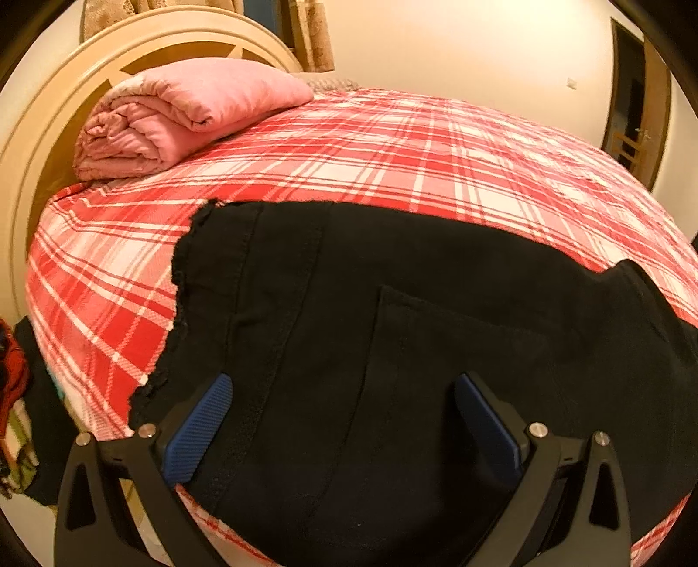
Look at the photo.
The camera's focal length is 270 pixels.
Tell me by how much the point at (378, 210) is farther from the camera than the point at (469, 488).
5.1 centimeters
Tell me by how much the point at (389, 225) is farther from the camera than the point at (231, 408).
2.4 centimeters
How far away does the point at (299, 260) sit from the point where this was shot?
11.1 centimeters
Guess how far the point at (329, 436) is from the lens.
9.0 centimeters
